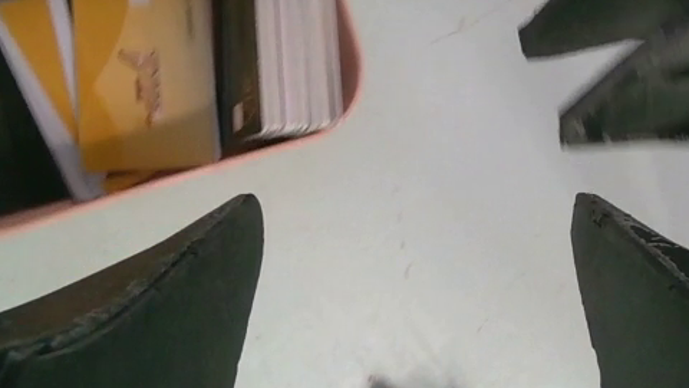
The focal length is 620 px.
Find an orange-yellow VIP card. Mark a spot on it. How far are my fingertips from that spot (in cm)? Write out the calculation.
Where the fingertips would meet: at (415, 205), depth ≈ 14.9 cm
Orange-yellow VIP card: at (142, 13), depth ≈ 26.8 cm
Forward = object depth - fingertip depth = 26.8 - 14.9 = 11.9 cm
Right of the fingertips ≈ -12.0 cm
Down from the fingertips ≈ -6.9 cm
Total distance = sqrt(forward^2 + right^2 + down^2) = sqrt(11.9^2 + (-12.0)^2 + (-6.9)^2) = 18.3 cm
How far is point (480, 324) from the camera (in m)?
0.36
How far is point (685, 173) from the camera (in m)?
0.50
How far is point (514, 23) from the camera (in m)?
0.41
